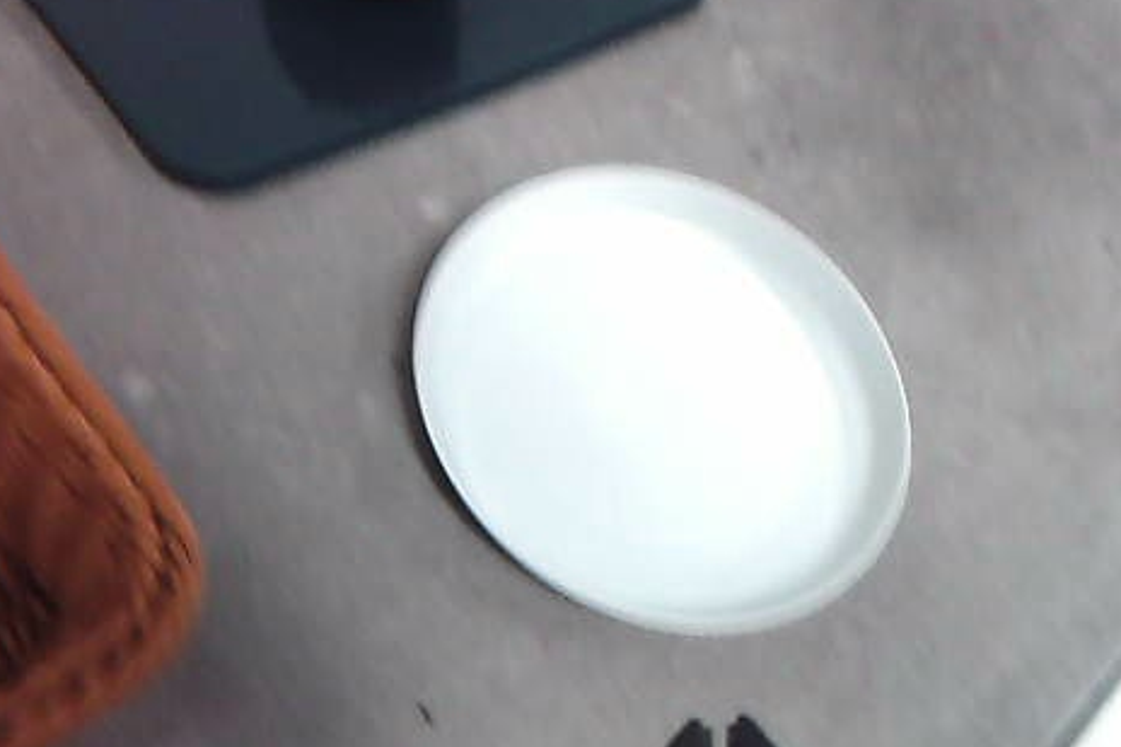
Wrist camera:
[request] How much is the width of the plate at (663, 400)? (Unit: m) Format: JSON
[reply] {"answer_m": 0.19}
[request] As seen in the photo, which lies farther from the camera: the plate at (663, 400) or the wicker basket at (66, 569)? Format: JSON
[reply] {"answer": "plate"}
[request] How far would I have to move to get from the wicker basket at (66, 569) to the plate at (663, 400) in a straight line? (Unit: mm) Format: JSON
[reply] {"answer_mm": 201}
